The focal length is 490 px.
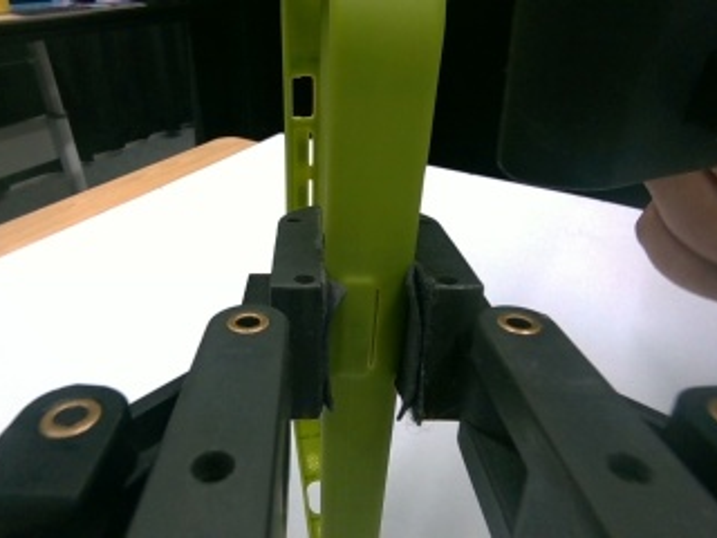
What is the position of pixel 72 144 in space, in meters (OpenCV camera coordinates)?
(-0.978, -0.426, 1.584)

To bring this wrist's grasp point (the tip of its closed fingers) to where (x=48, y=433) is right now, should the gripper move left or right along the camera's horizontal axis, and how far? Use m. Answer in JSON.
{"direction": "left", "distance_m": 0.037}

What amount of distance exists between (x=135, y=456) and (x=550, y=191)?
0.50 meters

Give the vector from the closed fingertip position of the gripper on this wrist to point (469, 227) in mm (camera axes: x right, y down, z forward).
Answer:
(95, -38, 320)

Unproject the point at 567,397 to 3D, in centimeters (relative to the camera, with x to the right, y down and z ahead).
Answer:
(2.6, 1.6, 6.3)

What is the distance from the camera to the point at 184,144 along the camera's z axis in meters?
2.37

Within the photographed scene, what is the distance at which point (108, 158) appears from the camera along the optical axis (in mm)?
2202

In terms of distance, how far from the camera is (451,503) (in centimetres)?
21.7

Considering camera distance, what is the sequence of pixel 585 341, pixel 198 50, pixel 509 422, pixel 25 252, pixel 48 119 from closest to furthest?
1. pixel 509 422
2. pixel 585 341
3. pixel 25 252
4. pixel 198 50
5. pixel 48 119

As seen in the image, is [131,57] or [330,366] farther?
[131,57]

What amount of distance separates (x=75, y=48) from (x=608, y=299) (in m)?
2.27

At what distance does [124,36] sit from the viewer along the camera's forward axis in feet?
6.82

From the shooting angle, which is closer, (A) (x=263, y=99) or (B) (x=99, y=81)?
(A) (x=263, y=99)

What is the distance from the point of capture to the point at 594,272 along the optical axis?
38.4 centimetres

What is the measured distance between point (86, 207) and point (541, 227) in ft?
1.44

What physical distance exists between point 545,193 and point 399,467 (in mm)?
357

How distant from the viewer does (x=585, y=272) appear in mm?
383

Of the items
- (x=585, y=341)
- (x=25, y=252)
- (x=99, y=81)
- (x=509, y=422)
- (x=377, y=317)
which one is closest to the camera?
(x=509, y=422)

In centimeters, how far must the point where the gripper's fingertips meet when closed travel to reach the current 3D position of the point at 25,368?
25.3

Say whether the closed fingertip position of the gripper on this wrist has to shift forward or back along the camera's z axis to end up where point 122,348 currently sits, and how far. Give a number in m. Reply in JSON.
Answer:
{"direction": "forward", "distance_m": 0.172}

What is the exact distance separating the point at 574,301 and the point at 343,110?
0.32 m

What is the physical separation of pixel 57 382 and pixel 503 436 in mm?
266

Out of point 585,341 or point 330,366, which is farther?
point 585,341

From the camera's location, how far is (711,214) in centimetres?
13.4

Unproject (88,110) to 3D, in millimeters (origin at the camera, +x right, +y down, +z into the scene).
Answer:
(-1199, -702, 2061)

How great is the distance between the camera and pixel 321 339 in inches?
3.30

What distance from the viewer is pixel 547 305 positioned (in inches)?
13.50
